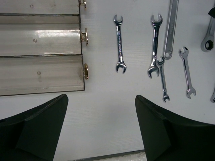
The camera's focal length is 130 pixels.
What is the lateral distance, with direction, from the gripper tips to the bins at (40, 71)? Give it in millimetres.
Left by 157 mm.
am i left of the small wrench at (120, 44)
Yes.
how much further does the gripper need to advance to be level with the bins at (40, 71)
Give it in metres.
About 0.143 m.
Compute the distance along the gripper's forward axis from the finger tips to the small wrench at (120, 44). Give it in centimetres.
About 21.6 cm.
